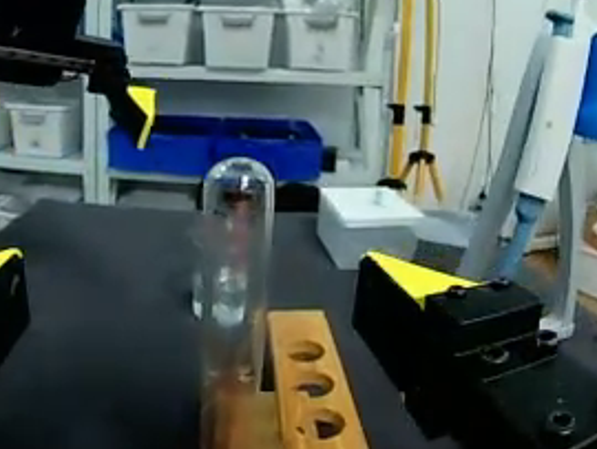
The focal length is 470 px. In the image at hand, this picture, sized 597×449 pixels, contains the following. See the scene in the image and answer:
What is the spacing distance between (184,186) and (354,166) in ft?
2.60

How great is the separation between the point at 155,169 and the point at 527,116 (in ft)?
5.31

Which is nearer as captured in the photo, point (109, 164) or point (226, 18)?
point (226, 18)

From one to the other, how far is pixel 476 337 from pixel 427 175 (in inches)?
98.30

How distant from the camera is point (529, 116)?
317 millimetres

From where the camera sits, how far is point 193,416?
1.008 ft

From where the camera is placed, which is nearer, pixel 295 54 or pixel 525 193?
pixel 525 193

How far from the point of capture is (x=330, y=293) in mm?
504

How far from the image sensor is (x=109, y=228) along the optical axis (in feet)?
2.03

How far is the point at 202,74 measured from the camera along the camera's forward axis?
167.4cm

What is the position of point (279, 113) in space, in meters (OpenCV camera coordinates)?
(-0.093, -0.559, 2.324)

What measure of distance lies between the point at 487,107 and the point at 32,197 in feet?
7.94

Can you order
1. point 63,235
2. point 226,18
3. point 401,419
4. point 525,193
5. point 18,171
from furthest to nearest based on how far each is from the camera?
1. point 18,171
2. point 226,18
3. point 63,235
4. point 401,419
5. point 525,193

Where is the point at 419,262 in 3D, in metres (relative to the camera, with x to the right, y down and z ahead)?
(0.153, 0.053, 0.582)

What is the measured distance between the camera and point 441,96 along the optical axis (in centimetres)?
241.0

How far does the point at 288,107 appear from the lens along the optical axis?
7.599ft

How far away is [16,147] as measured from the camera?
5.723 feet
